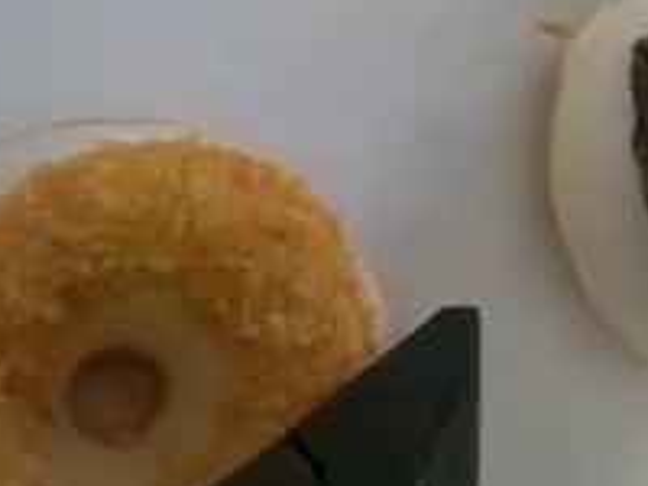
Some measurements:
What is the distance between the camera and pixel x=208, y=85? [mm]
about 110 mm
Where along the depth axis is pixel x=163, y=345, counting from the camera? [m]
about 0.10 m
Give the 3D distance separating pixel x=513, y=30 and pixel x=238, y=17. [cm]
about 3 cm
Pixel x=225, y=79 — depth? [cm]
about 11 cm
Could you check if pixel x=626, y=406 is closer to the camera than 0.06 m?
no
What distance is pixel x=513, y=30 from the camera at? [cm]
about 12 cm
